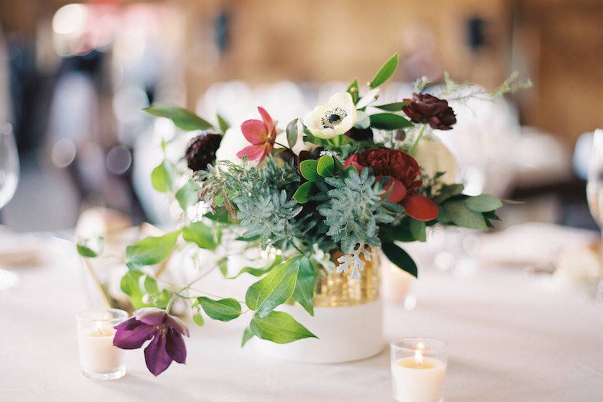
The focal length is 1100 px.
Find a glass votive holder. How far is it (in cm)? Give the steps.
Location: (100, 344)
Edges: (98, 311), (102, 379)
Span in pixels = √((102 - 98)² + (379 - 311)²) = 68 px
Physical span ≈ 6.6 cm
Distance from the camera = focal length × physical span / span in pixels = 1100 × 6.6 / 68 = 106.8 cm
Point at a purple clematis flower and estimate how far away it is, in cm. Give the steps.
Location: (159, 335)
Edges: (122, 322), (185, 352)
Span in pixels = √((185 - 122)² + (352 - 322)²) = 70 px
Physical span ≈ 6.4 cm
Distance from the camera = focal length × physical span / span in pixels = 1100 × 6.4 / 70 = 100.6 cm
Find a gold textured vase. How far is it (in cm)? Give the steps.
Location: (348, 285)
Edges: (314, 299), (378, 271)
Span in pixels = √((378 - 314)² + (299 - 271)²) = 70 px
Physical span ≈ 7.1 cm
Distance from the camera = focal length × physical span / span in pixels = 1100 × 7.1 / 70 = 111.6 cm
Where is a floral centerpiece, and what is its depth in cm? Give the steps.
Location: (300, 206)
Edges: (116, 333), (524, 85)
Span in pixels = √((524 - 116)² + (333 - 85)²) = 477 px
Physical span ≈ 45.2 cm
Distance from the camera = focal length × physical span / span in pixels = 1100 × 45.2 / 477 = 104.2 cm
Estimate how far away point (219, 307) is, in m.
1.039
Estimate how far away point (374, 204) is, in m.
0.963
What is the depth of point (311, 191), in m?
1.020
